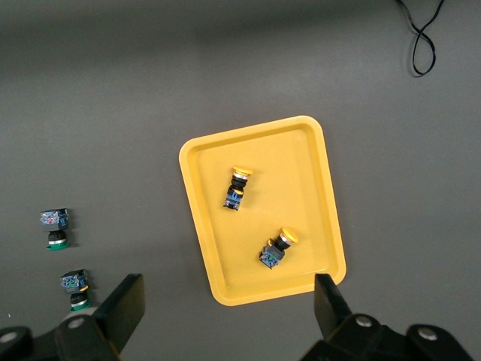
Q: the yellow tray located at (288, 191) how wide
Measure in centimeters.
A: 26.6 cm
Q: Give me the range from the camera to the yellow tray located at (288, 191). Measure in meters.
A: 0.567 m
